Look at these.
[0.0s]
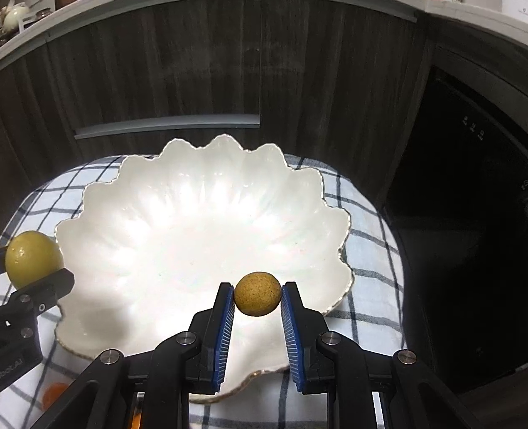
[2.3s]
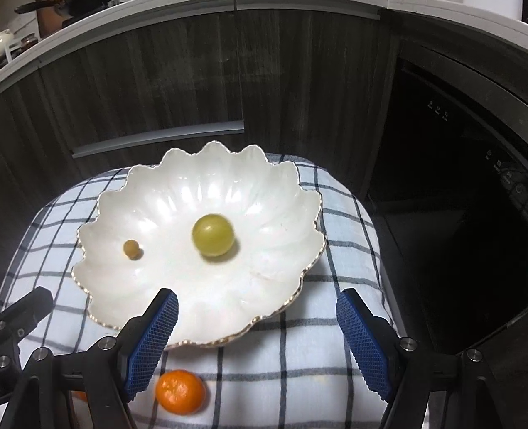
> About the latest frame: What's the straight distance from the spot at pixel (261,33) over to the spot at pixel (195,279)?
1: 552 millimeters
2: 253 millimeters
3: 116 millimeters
1
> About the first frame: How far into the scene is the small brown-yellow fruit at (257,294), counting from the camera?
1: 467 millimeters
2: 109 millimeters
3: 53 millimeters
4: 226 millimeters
2
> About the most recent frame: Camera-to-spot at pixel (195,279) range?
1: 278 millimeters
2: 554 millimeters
1
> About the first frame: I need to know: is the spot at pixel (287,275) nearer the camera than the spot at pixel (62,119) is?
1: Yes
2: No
1
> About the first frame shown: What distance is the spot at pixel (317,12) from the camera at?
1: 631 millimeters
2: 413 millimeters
2
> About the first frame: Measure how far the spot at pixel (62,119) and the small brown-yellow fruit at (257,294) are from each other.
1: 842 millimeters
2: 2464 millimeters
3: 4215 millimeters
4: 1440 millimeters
1
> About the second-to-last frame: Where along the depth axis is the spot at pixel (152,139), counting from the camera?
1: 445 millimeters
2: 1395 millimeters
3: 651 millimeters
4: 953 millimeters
3
